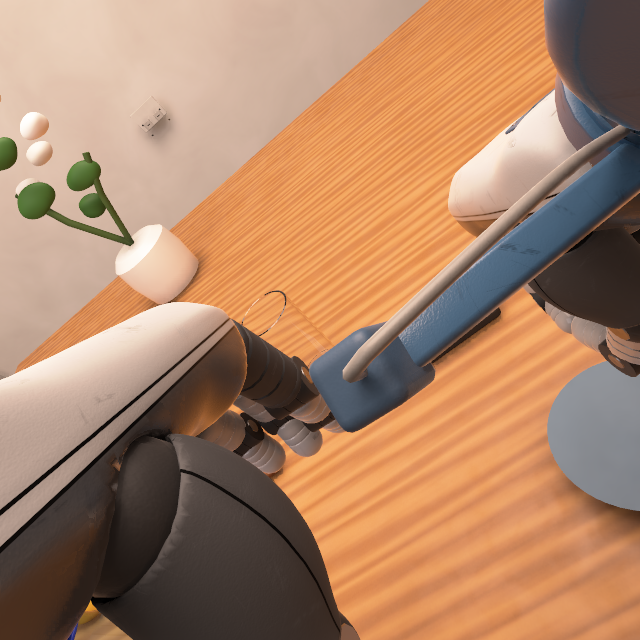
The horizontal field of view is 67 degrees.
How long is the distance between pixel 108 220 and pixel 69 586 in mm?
2545

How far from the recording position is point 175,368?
122 millimetres

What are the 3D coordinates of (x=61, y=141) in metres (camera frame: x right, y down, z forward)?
(-1.132, -0.782, 2.123)

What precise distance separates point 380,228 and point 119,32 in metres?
1.80

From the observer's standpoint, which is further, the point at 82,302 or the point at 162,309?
the point at 82,302

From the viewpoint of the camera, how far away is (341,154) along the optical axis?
103.9 cm

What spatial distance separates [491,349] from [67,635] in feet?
1.62

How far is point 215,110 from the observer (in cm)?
220.3

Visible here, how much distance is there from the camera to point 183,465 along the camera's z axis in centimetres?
10.0

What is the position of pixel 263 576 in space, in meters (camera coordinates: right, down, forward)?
(-0.012, 0.052, 0.099)

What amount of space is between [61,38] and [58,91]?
0.20 m

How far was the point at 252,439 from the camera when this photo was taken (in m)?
0.27

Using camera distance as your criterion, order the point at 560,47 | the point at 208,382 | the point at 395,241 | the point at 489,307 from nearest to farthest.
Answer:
the point at 560,47 → the point at 489,307 → the point at 208,382 → the point at 395,241

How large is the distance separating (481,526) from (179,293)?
0.87 m

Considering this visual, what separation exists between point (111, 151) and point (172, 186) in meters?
0.30

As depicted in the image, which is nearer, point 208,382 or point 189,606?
point 189,606

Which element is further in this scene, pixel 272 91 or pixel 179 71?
pixel 272 91

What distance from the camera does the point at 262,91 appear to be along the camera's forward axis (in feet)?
7.24

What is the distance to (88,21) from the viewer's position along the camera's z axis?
1.91 metres

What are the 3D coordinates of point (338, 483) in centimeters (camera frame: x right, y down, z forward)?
(2.0, 18.0, 53.5)

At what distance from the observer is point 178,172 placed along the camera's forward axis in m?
2.32

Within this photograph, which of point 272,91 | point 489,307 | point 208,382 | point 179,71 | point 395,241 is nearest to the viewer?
point 489,307

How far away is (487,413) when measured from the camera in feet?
1.56
